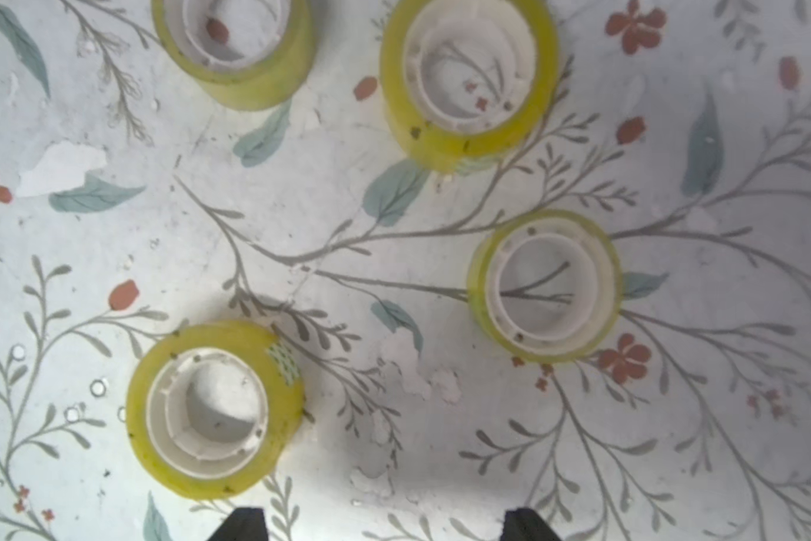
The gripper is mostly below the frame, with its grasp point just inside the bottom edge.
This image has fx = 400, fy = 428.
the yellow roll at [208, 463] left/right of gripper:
left
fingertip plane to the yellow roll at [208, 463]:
25 mm
